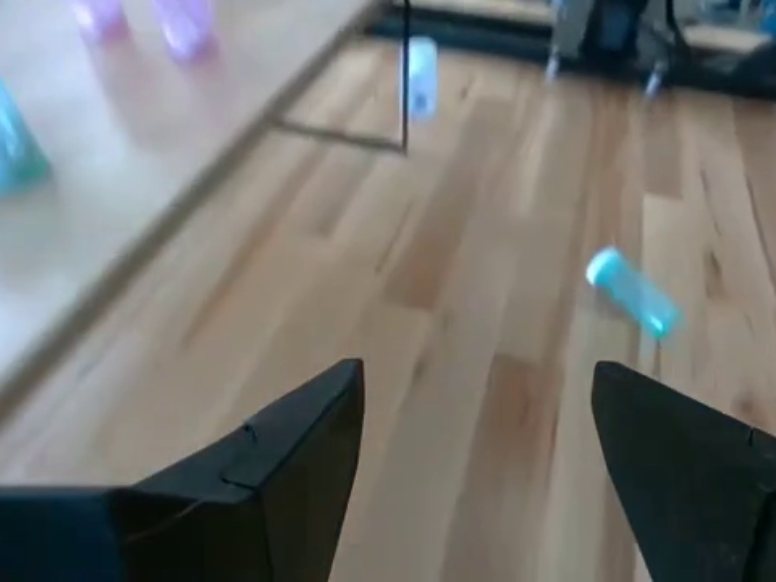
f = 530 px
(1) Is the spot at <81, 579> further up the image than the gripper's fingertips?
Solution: No.
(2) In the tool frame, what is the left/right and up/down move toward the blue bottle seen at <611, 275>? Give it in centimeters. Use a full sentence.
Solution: In the end effector's frame, pointing the fingers straight at the blue bottle seen at <611, 275> calls for a shift of 10.2 cm right and 5.1 cm down.
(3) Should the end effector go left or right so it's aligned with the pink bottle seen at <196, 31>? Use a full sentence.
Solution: From the hand's current position, the pink bottle seen at <196, 31> is to the left.
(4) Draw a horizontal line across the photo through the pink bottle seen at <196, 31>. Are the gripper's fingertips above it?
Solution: No.
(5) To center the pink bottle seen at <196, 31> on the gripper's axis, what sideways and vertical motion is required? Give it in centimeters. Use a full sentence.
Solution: The alignment correction needed for the pink bottle seen at <196, 31> in the end effector's frame is 12.8 cm left and 8.9 cm up.
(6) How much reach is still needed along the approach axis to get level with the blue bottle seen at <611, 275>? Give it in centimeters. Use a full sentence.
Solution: The approach-axis offset between the TCP and the blue bottle seen at <611, 275> is 23.4 cm.
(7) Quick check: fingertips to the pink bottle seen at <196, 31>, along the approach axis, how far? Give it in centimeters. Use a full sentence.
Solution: Along the tool axis, the pink bottle seen at <196, 31> sits beyond the tool tip by 17.8 cm.
